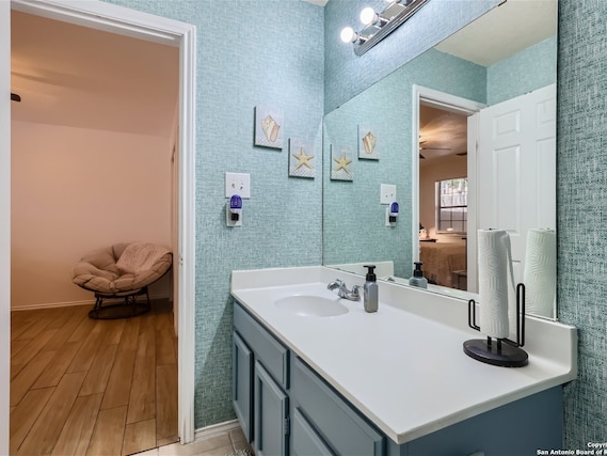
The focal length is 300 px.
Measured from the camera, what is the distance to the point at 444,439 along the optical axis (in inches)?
23.5

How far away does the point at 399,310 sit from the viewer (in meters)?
1.26

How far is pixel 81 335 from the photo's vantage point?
2.93 meters

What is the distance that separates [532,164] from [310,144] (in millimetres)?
1142

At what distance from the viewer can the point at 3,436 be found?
121 cm

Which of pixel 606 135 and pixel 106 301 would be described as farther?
pixel 106 301

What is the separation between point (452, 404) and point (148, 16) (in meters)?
1.89

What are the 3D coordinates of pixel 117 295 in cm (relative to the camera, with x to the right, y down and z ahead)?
(-223, 81, 351)

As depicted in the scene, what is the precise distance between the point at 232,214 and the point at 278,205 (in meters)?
0.28

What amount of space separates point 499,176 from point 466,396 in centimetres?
69

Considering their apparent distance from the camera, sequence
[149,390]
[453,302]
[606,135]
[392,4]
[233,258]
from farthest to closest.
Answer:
[149,390], [233,258], [392,4], [453,302], [606,135]

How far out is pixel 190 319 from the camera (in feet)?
4.94

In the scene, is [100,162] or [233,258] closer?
[233,258]

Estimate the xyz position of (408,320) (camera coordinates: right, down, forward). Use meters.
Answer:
(0.39, 0.35, 1.13)

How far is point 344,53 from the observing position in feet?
5.45

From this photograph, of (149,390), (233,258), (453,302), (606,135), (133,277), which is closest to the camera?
(606,135)

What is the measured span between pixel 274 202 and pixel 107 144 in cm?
375

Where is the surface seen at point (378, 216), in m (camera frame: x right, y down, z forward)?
(0.37, -0.06, 1.51)

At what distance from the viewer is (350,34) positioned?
149cm

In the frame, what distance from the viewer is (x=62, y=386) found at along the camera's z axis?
2016 mm

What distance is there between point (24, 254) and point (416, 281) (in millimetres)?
4769

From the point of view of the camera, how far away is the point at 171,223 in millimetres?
4423

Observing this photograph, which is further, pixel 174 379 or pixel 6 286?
pixel 174 379
